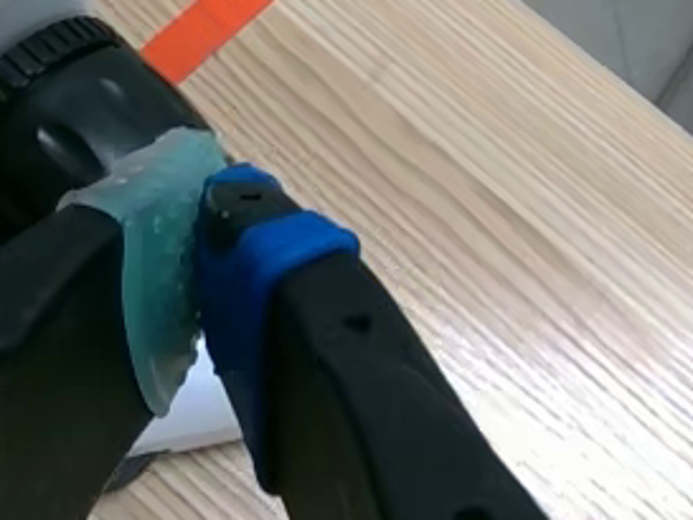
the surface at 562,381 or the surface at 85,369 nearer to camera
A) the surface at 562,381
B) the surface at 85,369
B
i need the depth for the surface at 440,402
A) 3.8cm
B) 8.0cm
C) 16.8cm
B
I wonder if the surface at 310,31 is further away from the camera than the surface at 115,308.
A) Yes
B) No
A
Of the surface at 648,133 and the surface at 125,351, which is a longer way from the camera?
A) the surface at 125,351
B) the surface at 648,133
B
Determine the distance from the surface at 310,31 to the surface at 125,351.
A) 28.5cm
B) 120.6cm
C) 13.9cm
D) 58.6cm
A
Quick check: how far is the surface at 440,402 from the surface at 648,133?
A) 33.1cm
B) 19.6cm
A
